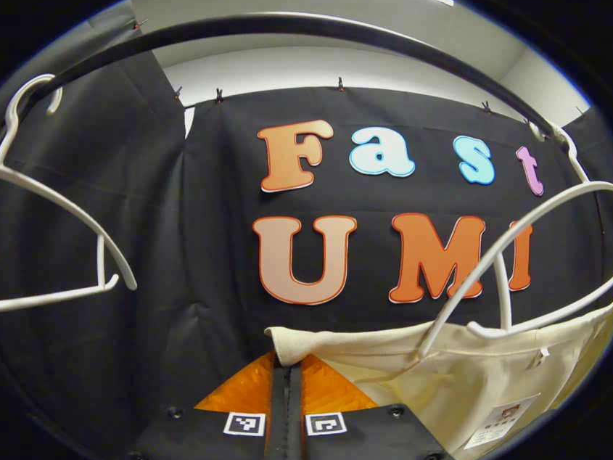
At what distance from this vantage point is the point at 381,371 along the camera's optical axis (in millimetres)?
149

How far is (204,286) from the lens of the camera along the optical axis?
709mm

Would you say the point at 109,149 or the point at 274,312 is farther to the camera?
the point at 274,312

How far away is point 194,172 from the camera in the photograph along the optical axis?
81.4 cm

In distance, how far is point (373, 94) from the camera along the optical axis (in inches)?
34.52

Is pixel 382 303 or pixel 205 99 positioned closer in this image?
pixel 382 303

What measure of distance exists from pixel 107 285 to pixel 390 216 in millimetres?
684

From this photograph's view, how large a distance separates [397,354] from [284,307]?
56.5 cm

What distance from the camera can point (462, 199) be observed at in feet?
2.117

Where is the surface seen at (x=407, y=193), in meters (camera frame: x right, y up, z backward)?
(0.321, 0.134, -0.680)

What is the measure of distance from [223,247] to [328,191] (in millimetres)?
420

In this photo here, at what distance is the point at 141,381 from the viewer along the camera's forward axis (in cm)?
35.4

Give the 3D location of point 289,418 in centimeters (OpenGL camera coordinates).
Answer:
(-0.4, -8.4, -6.2)

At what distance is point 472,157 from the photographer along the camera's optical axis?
2.249 ft

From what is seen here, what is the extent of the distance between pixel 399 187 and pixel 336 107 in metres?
0.499

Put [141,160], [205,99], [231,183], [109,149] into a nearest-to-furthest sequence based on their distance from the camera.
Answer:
[109,149]
[141,160]
[231,183]
[205,99]

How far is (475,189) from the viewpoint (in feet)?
2.125

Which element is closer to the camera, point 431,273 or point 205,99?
point 431,273

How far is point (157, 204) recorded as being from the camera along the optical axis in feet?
2.070

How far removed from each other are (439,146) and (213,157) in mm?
892

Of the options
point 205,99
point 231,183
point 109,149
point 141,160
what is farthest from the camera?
point 205,99

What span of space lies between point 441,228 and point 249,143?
765 mm

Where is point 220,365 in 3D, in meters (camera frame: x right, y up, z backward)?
(-0.296, -0.543, -0.648)
